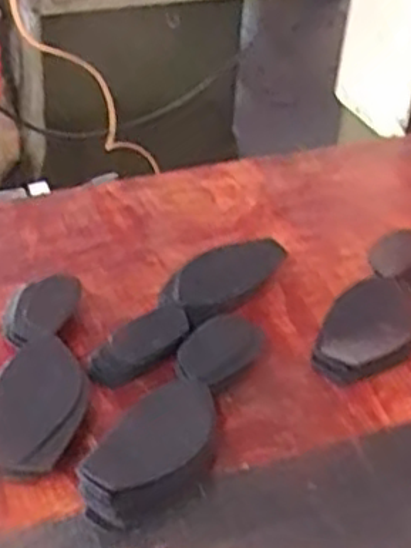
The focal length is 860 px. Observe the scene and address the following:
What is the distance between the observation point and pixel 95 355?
0.689 metres

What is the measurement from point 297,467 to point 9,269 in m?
0.332

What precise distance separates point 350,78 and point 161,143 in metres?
0.946

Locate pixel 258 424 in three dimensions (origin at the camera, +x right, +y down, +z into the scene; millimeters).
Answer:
(38, 110, 649)

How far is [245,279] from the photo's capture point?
740 mm

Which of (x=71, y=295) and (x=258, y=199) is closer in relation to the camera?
(x=71, y=295)

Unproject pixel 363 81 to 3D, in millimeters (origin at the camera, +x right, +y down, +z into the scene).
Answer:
(203, -247, 1102)

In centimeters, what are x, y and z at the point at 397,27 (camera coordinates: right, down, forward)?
(23.3, -29.8, 103.3)

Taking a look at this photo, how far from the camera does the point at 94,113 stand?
1854mm

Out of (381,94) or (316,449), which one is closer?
(316,449)

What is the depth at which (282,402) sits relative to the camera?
67.0 cm

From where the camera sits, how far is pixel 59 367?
0.654 m

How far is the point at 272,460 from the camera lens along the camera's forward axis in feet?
2.042

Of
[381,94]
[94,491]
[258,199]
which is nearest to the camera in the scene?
[94,491]

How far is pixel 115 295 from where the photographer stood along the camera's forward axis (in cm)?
75.3

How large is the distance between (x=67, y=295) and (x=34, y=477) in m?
0.178

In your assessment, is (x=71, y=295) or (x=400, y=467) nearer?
(x=400, y=467)

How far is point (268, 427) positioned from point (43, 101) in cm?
156.5

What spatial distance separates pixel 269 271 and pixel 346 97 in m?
0.469

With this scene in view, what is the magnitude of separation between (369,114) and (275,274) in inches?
16.12

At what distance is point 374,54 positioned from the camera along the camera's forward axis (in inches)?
42.55

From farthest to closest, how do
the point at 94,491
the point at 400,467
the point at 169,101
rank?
1. the point at 169,101
2. the point at 400,467
3. the point at 94,491

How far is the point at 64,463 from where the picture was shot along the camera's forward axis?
1.950 ft
